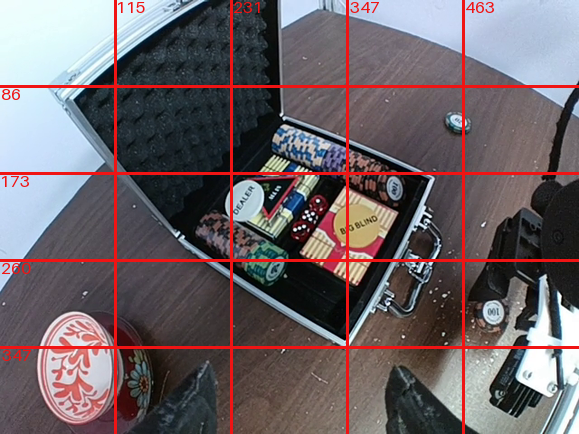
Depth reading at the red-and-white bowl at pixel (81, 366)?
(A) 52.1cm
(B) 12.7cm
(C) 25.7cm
(C) 25.7cm
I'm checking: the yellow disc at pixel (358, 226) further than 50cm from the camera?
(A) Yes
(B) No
(B) No
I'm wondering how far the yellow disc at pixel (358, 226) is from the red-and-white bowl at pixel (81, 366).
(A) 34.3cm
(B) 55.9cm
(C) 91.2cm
(A) 34.3cm
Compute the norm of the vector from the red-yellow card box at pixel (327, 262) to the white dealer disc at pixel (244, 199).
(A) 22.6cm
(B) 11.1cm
(B) 11.1cm
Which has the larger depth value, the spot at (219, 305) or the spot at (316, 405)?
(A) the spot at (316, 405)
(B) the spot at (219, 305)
(B) the spot at (219, 305)
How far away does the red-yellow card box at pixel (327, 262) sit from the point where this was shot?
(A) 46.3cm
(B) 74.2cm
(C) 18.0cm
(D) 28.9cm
(D) 28.9cm
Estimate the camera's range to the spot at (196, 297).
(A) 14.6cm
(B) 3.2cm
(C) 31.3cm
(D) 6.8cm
(C) 31.3cm
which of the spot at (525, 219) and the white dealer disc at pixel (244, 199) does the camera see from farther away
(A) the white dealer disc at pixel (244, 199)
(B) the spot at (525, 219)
(A) the white dealer disc at pixel (244, 199)
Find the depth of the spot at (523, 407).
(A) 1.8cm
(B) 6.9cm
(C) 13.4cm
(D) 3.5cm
(C) 13.4cm
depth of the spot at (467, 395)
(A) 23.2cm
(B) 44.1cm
(A) 23.2cm
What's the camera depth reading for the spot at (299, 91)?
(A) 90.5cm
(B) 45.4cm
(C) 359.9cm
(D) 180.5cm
(B) 45.4cm
